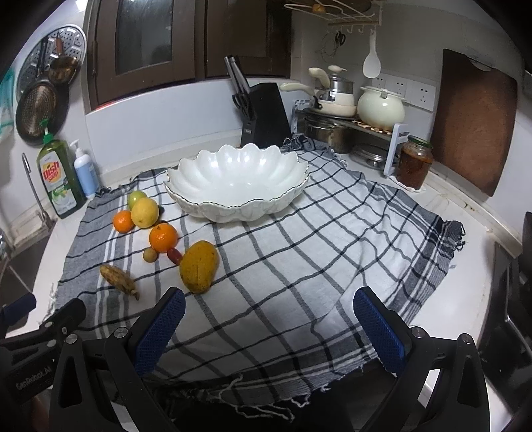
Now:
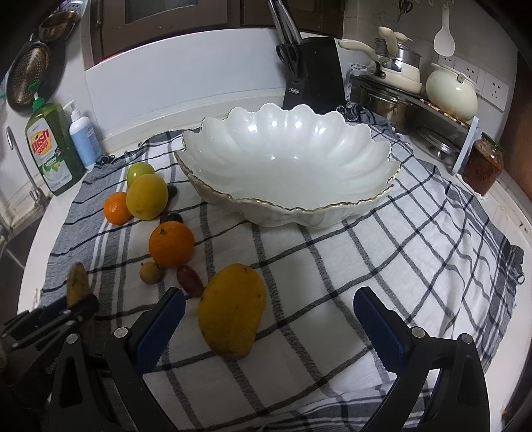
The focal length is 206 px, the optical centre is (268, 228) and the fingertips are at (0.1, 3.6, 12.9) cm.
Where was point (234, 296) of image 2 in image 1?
[199, 253]
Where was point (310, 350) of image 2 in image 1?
[247, 288]
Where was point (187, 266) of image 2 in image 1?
[173, 248]
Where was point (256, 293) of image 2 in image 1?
[211, 252]
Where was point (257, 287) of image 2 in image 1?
[212, 250]
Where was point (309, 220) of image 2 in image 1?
[243, 214]
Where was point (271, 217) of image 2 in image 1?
[220, 214]
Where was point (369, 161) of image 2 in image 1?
[293, 178]
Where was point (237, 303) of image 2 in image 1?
[201, 256]
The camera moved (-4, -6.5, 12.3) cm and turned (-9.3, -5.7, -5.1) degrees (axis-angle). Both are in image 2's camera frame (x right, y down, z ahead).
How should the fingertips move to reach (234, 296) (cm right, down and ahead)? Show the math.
In image 1: (199, 253)
Lens distortion: small
With the camera's turn undone = (199, 253) rotated by (9.3, 5.7, 5.1) degrees = (221, 214)
Parallax in y = 214 - 296 = -82 px
Pixels from centre = 214 - 228 = -14 px
Depth = (focal length × move down - pixels from centre × move ahead) / parallax = (206 × (-6.5) - (-14) × 12.3) / (-82) = (-1339 - (-172.2)) / (-82) = -1166.8 / (-82) = 14.2 cm
Right of the camera ≈ -2.5 cm
Down from the camera ≈ 5.0 cm
Offset = (right, down, depth) - fingertips = (-2.5, 5.0, 14.2) - (0.1, 3.6, 12.9) = (-2.6, 1.4, 1.3) cm
Would the fingertips close on that exact spot? maybe
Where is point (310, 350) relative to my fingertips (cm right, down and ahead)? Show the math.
In image 1: (247, 288)
Lens distortion: too large to triangulate
Depth by eye ≈ 14.2 cm
Right of the camera ≈ 3.4 cm
Down from the camera ≈ 9.8 cm
Offset = (right, down, depth) - fingertips = (3.4, 9.8, 14.2) - (0.1, 3.6, 12.9) = (3.3, 6.2, 1.3) cm
Would the fingertips close on that exact spot? no
